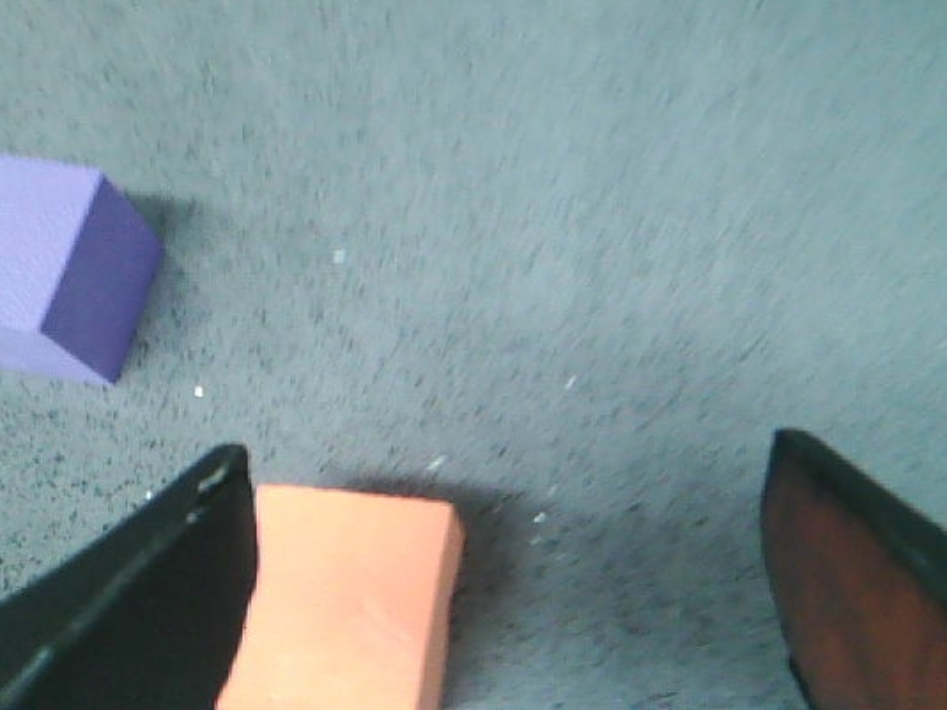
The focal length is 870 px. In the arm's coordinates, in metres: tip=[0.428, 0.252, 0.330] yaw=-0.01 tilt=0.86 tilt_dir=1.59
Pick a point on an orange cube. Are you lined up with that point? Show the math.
Orange cube: pixel (349, 594)
Going straight down, the gripper lands at: (549, 651)
Gap right in the picture: about -0.056 m
Gap up in the picture: about 0.010 m
Picture right, in the arm's axes = (cos(yaw), sin(yaw)) = (cos(-0.01), sin(-0.01)) = (1.000, -0.010)
Picture up, in the arm's axes = (-sin(yaw), cos(yaw)) = (0.010, 1.000)
Move = gap right * picture right + gap up * picture up = -0.056 * (1.000, -0.010) + 0.010 * (0.010, 1.000) = (-0.056, 0.011) m
New position = tip + move = (0.428, 0.252) + (-0.056, 0.011) = (0.372, 0.263) m
Distance to move = sqrt((-0.056)^2 + 0.011^2) = 0.057 m
Lined up (within 0.02 m)? 0.057 >= 0.02, so no
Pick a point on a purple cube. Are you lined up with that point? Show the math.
Purple cube: pixel (34, 287)
Going straight down, the gripper lands at: (549, 651)
Gap right in the picture: about -0.163 m
Gap up in the picture: about 0.105 m
Picture right, in the arm's axes = (cos(yaw), sin(yaw)) = (cos(-0.01), sin(-0.01)) = (1.000, -0.010)
Picture up, in the arm's axes = (-sin(yaw), cos(yaw)) = (0.010, 1.000)
Move = gap right * picture right + gap up * picture up = -0.163 * (1.000, -0.010) + 0.105 * (0.010, 1.000) = (-0.162, 0.107) m
New position = tip + move = (0.428, 0.252) + (-0.162, 0.107) = (0.266, 0.359) m
Distance to move = sqrt((-0.162)^2 + 0.107^2) = 0.194 m
Lined up (within 0.02 m)? 0.194 >= 0.02, so no
